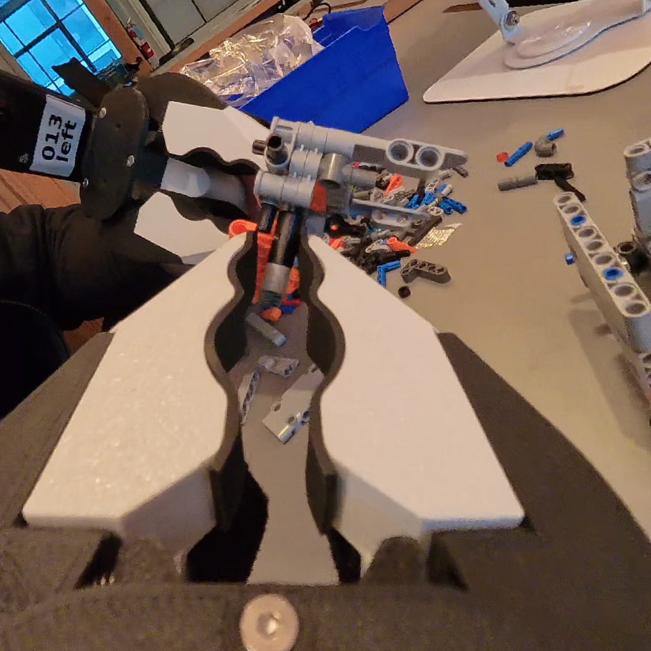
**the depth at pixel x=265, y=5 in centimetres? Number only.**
181.5

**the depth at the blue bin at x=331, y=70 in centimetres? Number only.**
51.1

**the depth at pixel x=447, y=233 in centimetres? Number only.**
34.7

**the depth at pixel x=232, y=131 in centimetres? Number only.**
20.6

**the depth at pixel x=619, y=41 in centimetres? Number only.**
40.7

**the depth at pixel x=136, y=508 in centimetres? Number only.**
6.4

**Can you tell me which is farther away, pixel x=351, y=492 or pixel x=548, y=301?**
pixel x=548, y=301

